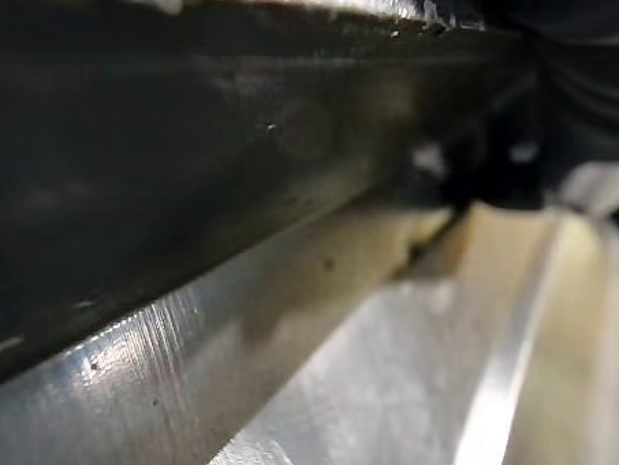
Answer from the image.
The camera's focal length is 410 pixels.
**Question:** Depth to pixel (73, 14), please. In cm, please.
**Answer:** around 3.3 cm

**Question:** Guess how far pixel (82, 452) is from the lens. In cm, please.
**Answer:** around 5.1 cm

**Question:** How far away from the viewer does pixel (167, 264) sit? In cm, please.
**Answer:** around 5.7 cm

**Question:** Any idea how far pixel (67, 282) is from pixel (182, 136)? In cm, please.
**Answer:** around 2.1 cm

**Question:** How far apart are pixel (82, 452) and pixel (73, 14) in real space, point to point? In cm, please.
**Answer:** around 4.9 cm

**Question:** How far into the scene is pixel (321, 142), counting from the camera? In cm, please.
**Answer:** around 6.2 cm

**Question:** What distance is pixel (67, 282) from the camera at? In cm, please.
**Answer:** around 4.7 cm

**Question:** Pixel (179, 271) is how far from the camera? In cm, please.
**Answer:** around 6.1 cm

